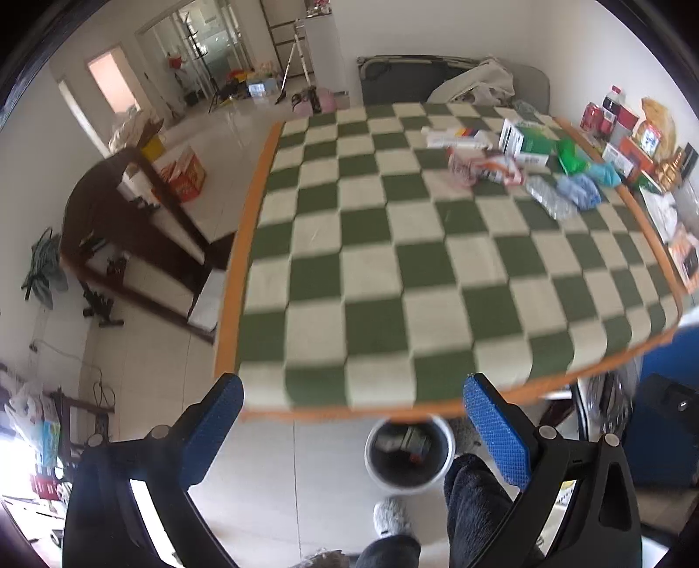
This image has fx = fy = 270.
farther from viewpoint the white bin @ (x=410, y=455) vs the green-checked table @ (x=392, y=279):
white bin
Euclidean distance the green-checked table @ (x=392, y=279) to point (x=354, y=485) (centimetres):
88.5
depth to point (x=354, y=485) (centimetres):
83.1
